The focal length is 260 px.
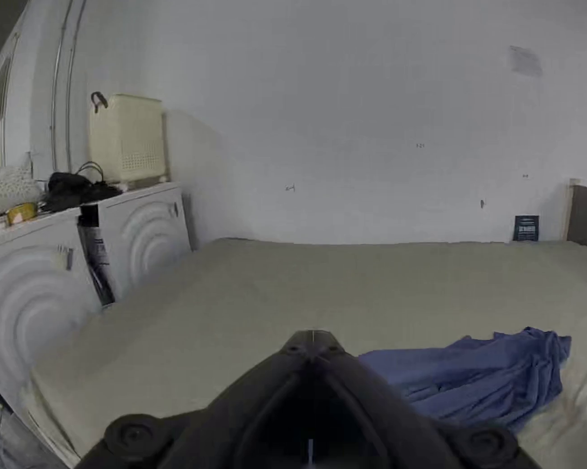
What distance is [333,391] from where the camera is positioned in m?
0.079

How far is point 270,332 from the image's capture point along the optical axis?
58.9 cm

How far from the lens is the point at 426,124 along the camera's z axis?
1007 mm

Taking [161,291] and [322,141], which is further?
[322,141]

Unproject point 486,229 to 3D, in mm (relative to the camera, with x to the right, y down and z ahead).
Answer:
(984, -20, 1054)

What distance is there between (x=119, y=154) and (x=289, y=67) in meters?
0.930

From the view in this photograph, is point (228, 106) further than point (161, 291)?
Yes

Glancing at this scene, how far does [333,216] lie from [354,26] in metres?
0.986

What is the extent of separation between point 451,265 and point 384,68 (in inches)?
36.84

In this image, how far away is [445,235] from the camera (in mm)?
1123

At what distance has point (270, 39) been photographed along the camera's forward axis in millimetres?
1070

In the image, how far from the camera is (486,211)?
103.3 cm

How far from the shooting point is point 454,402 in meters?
0.315

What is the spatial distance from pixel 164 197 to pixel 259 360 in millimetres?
982

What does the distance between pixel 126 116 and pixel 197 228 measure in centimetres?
76.7

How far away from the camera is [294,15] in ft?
3.271

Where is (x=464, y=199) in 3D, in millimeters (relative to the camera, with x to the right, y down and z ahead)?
(833, -170, 1051)

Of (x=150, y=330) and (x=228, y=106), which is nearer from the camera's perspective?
(x=150, y=330)

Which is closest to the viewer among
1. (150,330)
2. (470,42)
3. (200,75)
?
(150,330)

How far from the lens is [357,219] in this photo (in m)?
1.224

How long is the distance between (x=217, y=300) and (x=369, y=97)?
106.5 centimetres

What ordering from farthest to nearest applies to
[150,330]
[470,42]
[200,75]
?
[200,75], [470,42], [150,330]

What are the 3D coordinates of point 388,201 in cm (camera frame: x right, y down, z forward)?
(45.5, -16.0, 115.6)
